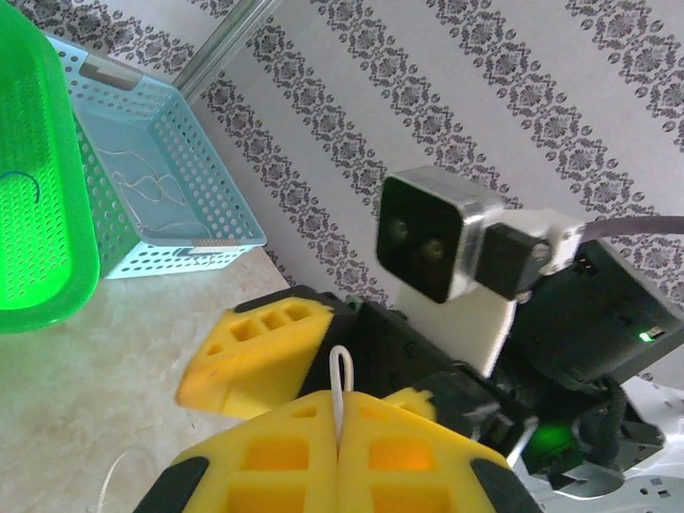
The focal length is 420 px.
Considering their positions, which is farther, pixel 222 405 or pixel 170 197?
pixel 170 197

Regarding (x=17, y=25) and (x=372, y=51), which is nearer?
(x=17, y=25)

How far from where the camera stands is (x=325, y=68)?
71.3 centimetres

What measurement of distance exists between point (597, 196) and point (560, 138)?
0.328ft

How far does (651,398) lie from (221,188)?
530 millimetres

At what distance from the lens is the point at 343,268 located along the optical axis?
30.16 inches

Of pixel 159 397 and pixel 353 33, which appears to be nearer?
pixel 159 397

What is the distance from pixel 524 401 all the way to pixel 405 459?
16.1cm

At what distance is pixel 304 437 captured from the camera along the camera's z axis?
71 millimetres

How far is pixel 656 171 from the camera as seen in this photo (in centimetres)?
57.6

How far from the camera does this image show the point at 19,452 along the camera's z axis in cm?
29.7

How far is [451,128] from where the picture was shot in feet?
2.168

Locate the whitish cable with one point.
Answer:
(340, 368)

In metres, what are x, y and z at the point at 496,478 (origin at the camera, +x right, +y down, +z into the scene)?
(0.023, 0.031, 0.059)

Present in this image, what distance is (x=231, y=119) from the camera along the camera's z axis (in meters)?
0.790

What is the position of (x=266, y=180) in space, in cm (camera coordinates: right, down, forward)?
(-12.8, -15.0, 78.8)

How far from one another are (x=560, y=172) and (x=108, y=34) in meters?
0.697

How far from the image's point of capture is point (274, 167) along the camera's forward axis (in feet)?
2.555
